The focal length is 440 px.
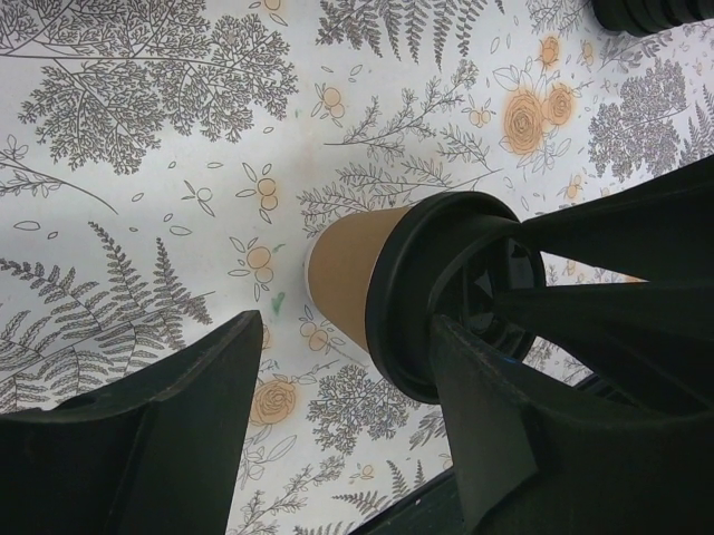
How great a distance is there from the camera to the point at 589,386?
408mm

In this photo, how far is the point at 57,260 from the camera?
0.18m

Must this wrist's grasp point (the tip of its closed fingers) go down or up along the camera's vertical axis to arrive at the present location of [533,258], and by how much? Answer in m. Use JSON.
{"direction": "up", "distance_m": 0.023}

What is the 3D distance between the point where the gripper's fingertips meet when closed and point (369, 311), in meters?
0.01

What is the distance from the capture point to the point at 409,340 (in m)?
0.16

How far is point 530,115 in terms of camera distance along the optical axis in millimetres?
311

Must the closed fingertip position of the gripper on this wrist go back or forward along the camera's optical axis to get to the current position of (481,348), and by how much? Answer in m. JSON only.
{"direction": "back", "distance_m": 0.041}

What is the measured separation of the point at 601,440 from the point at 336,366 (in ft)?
0.72

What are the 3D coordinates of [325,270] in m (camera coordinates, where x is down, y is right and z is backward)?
(-0.001, -0.011, -0.210)

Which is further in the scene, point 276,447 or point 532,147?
point 532,147

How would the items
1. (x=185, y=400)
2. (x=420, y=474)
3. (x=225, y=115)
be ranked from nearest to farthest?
(x=185, y=400)
(x=225, y=115)
(x=420, y=474)

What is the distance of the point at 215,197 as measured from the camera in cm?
21.4

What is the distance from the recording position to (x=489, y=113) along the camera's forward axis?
0.29 meters

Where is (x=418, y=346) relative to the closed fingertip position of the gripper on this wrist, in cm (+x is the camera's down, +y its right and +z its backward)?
(0.8, 2.6, -0.5)

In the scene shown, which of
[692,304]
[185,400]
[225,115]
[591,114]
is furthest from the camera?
[591,114]

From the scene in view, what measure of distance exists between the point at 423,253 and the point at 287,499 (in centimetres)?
18.9

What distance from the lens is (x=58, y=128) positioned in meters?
0.18

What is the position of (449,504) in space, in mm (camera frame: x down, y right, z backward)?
(180, 78, -336)

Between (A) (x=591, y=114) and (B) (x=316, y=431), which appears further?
(A) (x=591, y=114)

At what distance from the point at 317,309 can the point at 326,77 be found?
0.13 metres

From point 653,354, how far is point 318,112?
18.5 centimetres

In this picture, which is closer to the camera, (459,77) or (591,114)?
(459,77)

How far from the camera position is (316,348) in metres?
0.25

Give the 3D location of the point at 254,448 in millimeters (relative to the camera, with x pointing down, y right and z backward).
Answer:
(100, -53, -245)

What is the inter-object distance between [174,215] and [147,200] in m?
0.01

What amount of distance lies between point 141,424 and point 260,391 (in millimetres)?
182

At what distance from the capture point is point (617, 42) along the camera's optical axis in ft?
1.14
